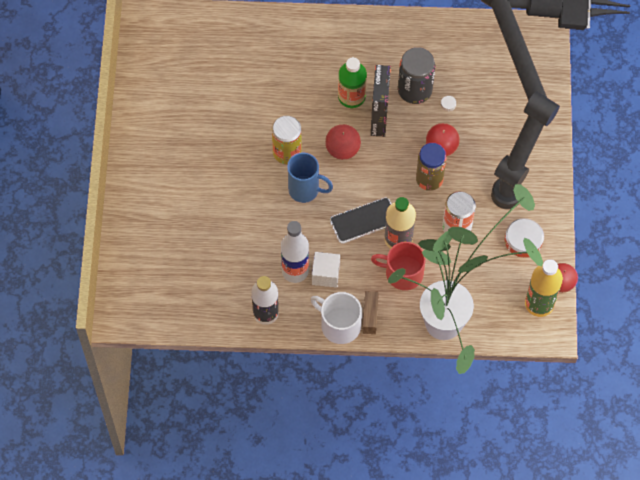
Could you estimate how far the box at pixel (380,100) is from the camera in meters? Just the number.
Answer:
4.16
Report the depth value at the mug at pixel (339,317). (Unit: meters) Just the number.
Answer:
4.12
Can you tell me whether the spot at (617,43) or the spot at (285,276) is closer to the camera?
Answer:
spot at (285,276)
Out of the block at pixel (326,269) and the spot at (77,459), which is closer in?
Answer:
block at pixel (326,269)
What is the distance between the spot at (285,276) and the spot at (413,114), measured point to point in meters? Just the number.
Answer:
0.51
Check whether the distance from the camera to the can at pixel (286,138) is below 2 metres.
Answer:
No
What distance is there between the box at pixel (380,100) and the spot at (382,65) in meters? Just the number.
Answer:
0.09
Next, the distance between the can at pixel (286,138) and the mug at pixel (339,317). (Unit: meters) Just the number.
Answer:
0.42
